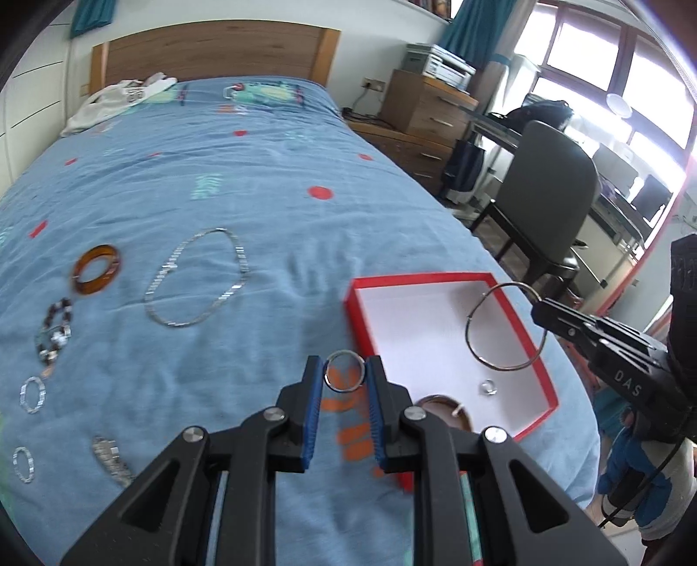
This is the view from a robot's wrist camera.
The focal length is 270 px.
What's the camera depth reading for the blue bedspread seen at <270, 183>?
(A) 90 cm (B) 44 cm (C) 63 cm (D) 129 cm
B
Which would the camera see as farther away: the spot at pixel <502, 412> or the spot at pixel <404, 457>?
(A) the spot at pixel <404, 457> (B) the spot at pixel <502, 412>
B
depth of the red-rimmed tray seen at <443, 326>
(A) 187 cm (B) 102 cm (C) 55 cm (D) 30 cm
D
